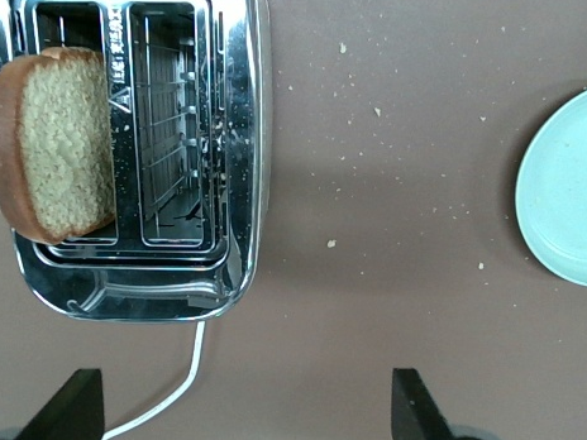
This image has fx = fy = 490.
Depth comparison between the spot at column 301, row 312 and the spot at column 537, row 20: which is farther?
The spot at column 301, row 312.

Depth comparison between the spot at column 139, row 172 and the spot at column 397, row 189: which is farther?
The spot at column 397, row 189.

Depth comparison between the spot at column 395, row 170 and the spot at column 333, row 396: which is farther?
The spot at column 333, row 396.

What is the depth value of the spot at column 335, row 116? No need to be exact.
450 millimetres.

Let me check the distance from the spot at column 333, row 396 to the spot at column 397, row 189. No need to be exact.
236 millimetres.

